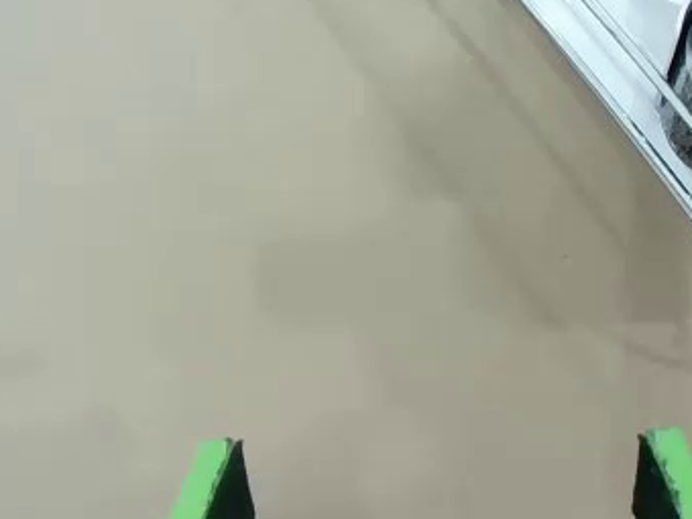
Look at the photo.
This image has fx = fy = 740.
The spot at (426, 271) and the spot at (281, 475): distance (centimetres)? 9.4 cm
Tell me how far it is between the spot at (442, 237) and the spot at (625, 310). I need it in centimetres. 7.2 cm
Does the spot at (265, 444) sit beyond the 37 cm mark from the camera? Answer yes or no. No
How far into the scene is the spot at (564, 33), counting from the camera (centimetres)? 25.7 cm
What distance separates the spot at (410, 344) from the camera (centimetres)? 26.4 cm
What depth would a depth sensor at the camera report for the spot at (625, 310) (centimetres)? 24.6 cm
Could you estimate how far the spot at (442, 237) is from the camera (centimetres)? 26.5 cm
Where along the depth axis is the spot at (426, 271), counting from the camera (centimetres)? 26.5 cm
